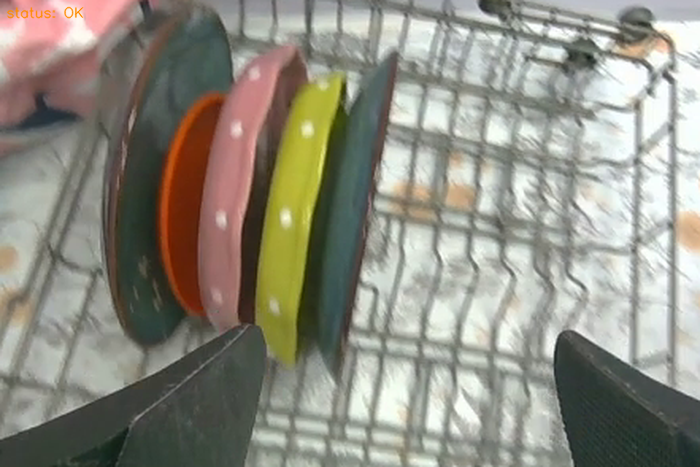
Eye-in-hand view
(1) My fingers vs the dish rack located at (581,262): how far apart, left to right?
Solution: About 14.9 cm right, I think.
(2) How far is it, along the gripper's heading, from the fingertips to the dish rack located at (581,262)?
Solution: The dish rack located at (581,262): 26.9 cm.
